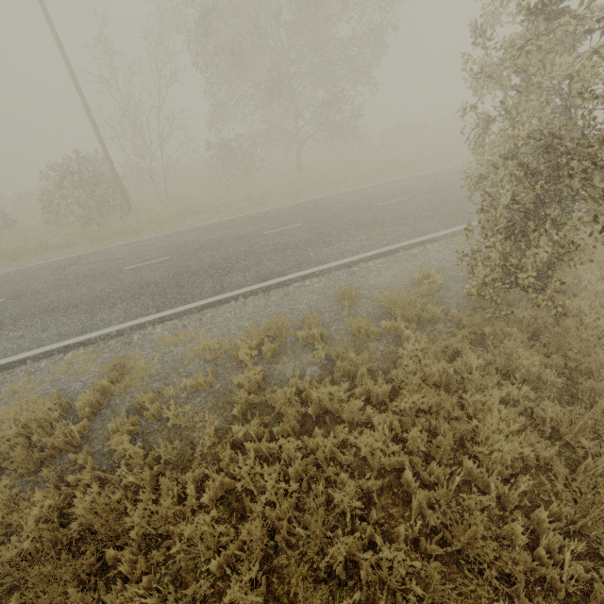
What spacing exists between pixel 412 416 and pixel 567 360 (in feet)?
9.30

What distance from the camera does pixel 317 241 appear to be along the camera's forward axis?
10.1 m

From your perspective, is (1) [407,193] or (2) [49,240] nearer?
(1) [407,193]

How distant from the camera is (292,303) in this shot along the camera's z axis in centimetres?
758

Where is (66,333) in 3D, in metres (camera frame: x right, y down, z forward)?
(-5.81, 0.78, 7.45)

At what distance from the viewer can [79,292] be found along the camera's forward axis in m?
9.18

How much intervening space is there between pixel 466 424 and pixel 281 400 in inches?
107

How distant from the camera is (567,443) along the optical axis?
410 centimetres

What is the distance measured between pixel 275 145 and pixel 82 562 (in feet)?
73.9

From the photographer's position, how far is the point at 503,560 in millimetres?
3041

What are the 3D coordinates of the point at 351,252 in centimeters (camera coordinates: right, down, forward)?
(151, -151, 920)

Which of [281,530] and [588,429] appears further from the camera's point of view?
[588,429]

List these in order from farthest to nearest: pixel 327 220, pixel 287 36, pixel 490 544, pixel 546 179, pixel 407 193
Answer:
1. pixel 287 36
2. pixel 407 193
3. pixel 327 220
4. pixel 546 179
5. pixel 490 544

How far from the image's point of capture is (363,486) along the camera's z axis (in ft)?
12.1

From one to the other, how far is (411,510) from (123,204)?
2000 cm

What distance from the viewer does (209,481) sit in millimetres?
4129

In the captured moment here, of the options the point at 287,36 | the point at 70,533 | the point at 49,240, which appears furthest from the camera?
the point at 287,36

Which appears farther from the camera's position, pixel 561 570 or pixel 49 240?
pixel 49 240

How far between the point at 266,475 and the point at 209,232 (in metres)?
10.6

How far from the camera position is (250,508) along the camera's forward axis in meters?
3.77

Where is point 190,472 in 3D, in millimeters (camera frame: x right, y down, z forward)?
(-1562, 2380, 4219)

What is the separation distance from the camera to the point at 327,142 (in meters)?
20.9
